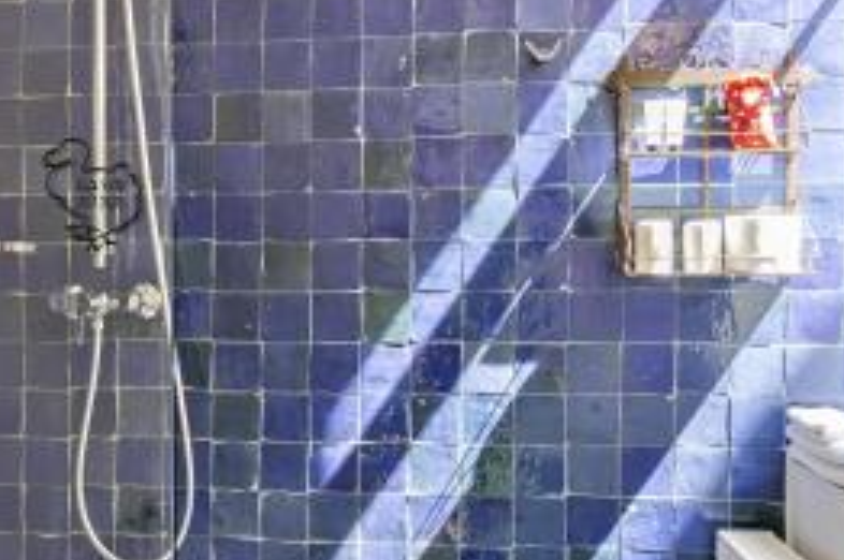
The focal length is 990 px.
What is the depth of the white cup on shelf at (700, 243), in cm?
213.1
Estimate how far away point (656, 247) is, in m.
2.148
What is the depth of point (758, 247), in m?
2.121
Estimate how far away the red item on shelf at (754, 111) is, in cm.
215.8
